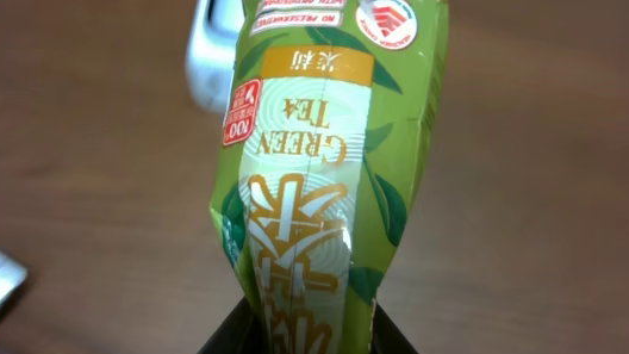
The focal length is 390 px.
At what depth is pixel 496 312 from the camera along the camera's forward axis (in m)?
0.293

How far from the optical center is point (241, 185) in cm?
7.5

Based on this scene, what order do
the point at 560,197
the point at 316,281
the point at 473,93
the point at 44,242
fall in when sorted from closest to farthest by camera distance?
the point at 316,281 < the point at 44,242 < the point at 560,197 < the point at 473,93

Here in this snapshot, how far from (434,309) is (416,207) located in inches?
3.11

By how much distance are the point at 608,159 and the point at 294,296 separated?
0.383 m

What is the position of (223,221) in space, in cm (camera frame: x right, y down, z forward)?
(-1.8, 0.9, 7.8)

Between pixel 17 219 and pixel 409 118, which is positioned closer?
pixel 409 118

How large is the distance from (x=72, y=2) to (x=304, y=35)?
16.08 inches

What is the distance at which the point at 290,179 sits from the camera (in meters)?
0.072

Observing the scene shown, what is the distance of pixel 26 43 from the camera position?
1.172 feet

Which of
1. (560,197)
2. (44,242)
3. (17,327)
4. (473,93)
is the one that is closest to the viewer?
(17,327)

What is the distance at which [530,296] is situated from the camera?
0.298 m

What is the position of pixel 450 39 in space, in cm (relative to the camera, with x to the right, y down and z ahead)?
(13.5, -13.6, 38.3)

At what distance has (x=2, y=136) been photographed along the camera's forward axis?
0.322 metres

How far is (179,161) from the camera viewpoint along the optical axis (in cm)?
32.3

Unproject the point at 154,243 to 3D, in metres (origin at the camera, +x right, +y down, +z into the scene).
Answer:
(-0.124, 0.052, 0.297)

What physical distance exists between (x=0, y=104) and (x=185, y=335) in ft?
0.865

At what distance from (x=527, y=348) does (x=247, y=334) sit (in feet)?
0.944

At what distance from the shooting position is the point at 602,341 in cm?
28.9

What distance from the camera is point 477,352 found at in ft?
0.924

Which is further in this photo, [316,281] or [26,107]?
[26,107]

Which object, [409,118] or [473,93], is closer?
[409,118]

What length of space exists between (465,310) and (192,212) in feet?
0.733
